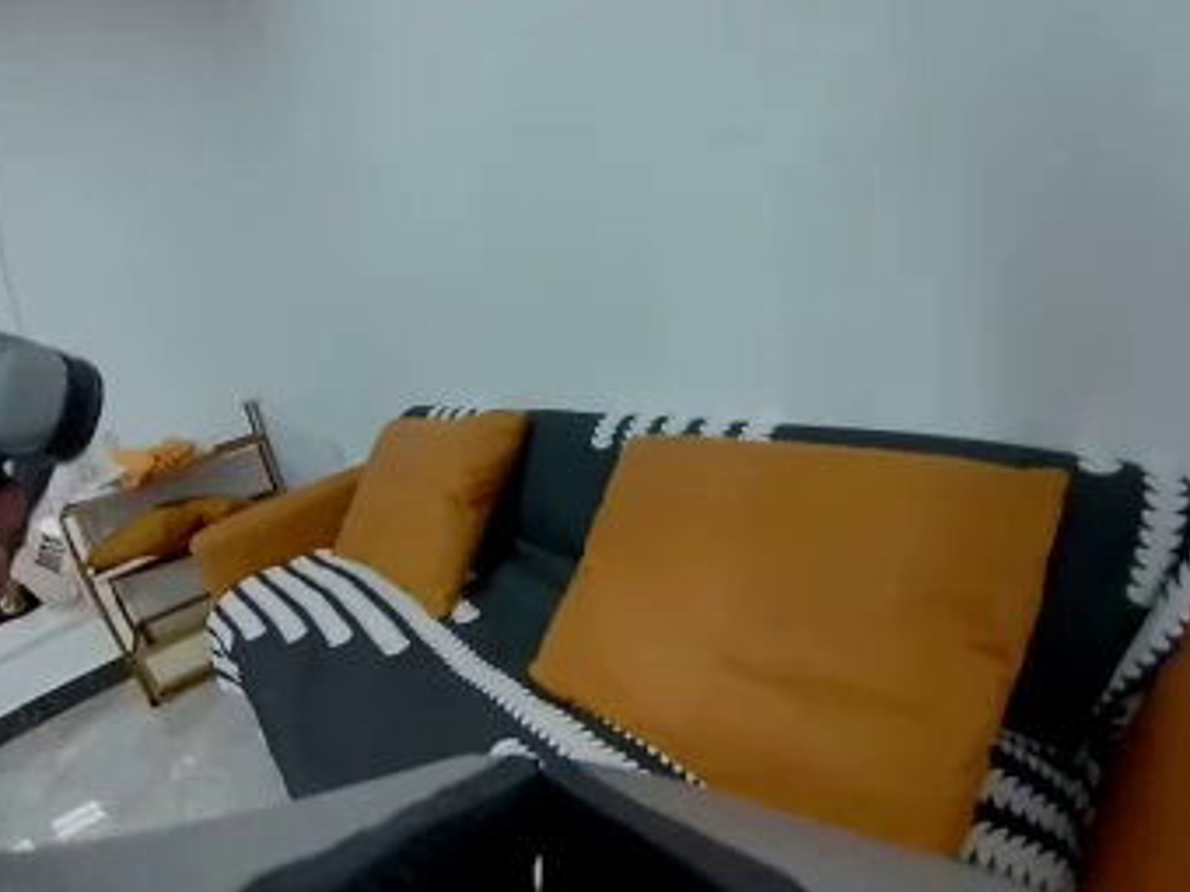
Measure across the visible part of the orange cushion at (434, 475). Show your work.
True span ~ 33.3 cm
Endpoints: (393, 579), (457, 420)
Apparent span = sqrt((457 - 393)**2 + (579 - 420)**2) = 171 px
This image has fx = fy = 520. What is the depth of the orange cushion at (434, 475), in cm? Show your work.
Distance from the camera = focal length * true span / apparent span = 520 * 33.3 / 171 = 101.3 cm
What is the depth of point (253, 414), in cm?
163.0
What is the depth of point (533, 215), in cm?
87.6
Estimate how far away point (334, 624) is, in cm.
89.3
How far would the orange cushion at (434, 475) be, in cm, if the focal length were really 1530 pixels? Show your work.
Distance from the camera = focal length * true span / apparent span = 1530 * 33.3 / 171 = 297.9 cm
